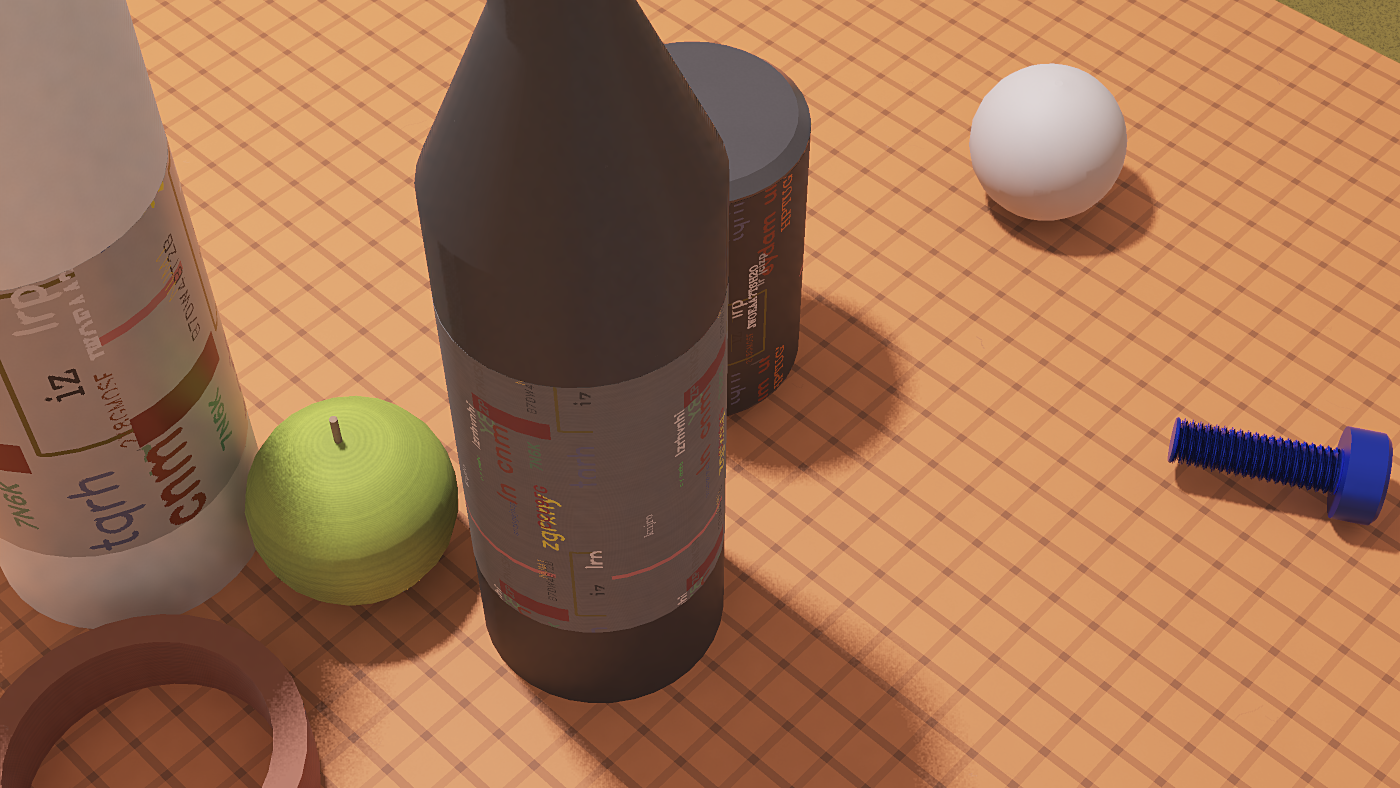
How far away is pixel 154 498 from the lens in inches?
21.82

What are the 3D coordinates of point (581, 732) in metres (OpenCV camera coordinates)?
(-0.036, 0.102, 0.570)

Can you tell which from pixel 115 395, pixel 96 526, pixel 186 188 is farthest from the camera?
pixel 186 188

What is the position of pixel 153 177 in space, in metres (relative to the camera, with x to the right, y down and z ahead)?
(-0.142, -0.056, 0.494)

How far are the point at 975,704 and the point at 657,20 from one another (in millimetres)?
338

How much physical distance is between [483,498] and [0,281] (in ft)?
0.446

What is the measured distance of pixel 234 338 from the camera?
0.671 meters

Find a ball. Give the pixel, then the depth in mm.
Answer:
(1048,142), 665 mm

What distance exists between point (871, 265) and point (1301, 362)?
155 mm

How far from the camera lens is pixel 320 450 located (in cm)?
56.3

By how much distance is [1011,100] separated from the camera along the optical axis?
673 millimetres

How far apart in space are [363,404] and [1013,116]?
253 mm

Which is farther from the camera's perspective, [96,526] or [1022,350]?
[1022,350]

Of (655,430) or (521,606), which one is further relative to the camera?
(521,606)

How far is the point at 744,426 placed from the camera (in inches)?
25.39

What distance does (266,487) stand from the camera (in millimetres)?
565

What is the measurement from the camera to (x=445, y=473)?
0.579 meters

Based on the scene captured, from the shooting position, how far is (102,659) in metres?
0.562
